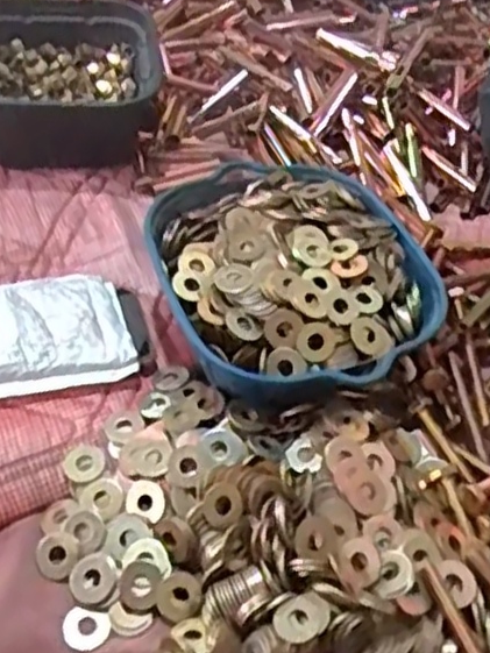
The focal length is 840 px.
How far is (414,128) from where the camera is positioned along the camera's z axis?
0.758 metres

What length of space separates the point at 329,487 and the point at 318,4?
0.565 m

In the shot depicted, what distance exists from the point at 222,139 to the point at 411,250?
228 mm

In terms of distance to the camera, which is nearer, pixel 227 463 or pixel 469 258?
pixel 227 463

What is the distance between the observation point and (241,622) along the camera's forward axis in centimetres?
45.9

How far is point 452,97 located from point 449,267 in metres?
0.226

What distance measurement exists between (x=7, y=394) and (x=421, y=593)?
27.1 centimetres

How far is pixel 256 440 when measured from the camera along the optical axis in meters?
0.512

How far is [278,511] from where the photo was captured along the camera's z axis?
1.584 feet

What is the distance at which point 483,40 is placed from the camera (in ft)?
2.769

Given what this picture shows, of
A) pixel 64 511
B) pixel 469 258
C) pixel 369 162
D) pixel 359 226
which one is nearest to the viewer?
pixel 64 511

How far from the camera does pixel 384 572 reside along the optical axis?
0.478 metres

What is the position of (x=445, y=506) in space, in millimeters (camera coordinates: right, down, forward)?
(120, 107, 522)

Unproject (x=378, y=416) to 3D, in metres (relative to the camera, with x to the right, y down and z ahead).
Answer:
(0.086, 0.056, 0.550)

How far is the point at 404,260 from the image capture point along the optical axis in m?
0.591

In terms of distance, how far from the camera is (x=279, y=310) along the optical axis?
52.9 cm

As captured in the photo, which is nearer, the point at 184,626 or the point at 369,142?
the point at 184,626

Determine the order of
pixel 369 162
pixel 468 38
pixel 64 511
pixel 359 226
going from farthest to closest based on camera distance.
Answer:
pixel 468 38 → pixel 369 162 → pixel 359 226 → pixel 64 511

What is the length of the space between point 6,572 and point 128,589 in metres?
0.069

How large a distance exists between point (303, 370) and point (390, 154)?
310mm

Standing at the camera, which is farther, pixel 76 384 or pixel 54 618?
pixel 76 384

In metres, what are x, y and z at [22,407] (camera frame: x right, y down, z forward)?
(-0.140, 0.050, 0.533)

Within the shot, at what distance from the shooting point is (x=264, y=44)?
0.795m
